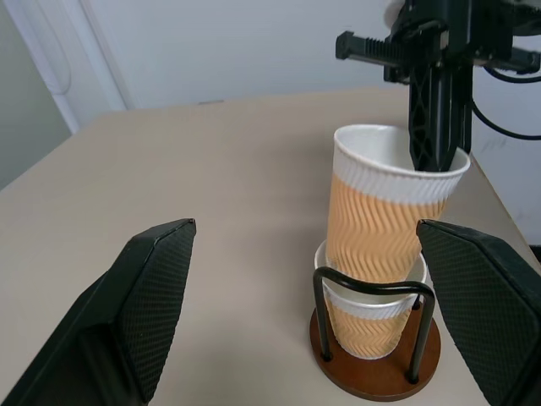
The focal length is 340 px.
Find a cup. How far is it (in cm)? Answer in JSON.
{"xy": [380, 196], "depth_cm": 16.2}
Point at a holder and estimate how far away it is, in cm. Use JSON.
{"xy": [359, 376], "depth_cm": 24.2}
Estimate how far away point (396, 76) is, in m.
0.20
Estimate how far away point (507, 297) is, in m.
0.06
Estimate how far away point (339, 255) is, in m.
0.20
